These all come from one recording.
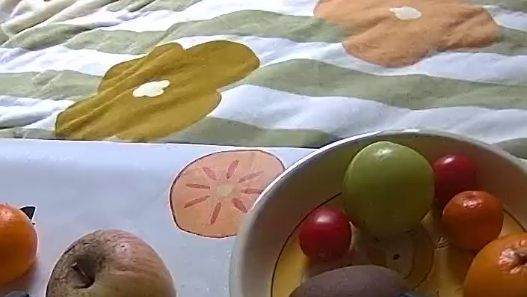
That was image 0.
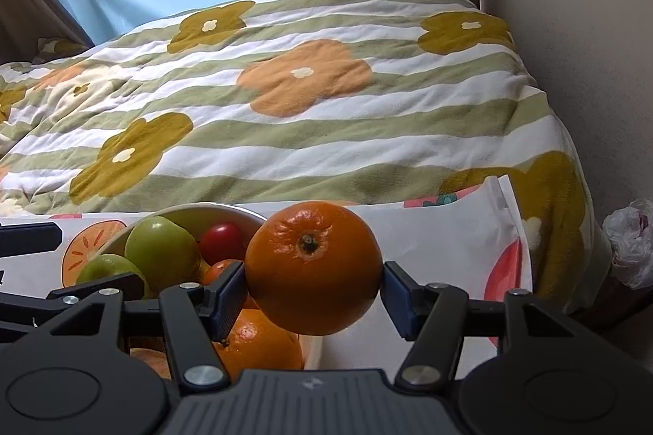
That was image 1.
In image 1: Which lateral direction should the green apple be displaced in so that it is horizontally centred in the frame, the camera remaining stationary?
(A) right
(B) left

A

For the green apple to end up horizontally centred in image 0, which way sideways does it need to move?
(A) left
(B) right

A

